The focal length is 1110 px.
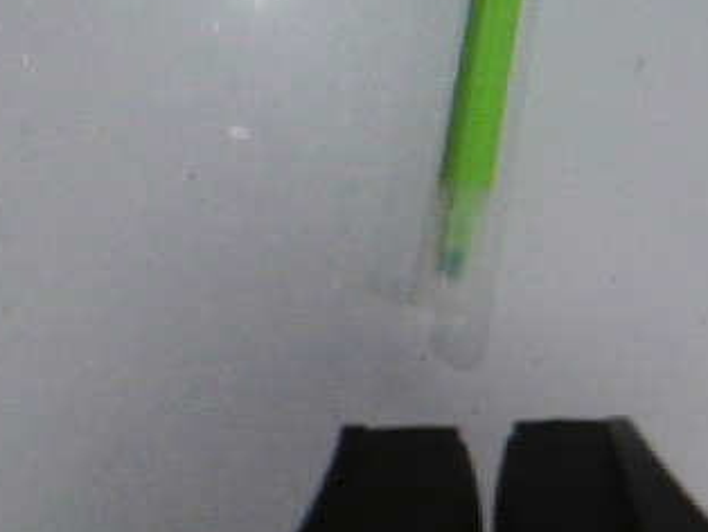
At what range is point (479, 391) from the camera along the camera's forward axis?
0.302 meters

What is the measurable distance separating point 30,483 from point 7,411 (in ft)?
0.068

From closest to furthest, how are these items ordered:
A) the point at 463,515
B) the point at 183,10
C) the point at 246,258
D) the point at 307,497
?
the point at 463,515 → the point at 307,497 → the point at 246,258 → the point at 183,10

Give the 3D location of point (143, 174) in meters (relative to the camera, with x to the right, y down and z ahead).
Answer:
(-0.061, -0.027, 0.330)

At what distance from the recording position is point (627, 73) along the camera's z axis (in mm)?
324

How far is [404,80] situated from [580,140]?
2.19 inches

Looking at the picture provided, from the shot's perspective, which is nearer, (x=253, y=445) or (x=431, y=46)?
(x=253, y=445)

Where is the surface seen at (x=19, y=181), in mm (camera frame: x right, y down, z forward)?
(-96, -25, 334)

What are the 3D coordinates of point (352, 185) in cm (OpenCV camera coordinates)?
(0.0, -2.3, 32.2)

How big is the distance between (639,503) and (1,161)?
278 millimetres

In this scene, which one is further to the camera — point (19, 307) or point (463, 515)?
point (19, 307)

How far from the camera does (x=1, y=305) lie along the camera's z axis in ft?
1.061

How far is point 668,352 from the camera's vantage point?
0.300m

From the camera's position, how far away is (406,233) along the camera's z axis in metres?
0.317

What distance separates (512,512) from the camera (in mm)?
102

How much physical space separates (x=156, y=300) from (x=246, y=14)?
92 millimetres

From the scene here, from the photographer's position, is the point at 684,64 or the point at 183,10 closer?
the point at 684,64

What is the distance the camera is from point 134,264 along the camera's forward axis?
32.3cm

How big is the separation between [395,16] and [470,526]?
0.257 meters

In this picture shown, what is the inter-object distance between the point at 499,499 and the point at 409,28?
0.816 feet

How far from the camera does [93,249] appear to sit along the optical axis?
0.325 m

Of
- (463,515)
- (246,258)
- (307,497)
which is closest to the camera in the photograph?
(463,515)

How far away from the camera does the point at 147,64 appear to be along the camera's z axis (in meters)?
0.341
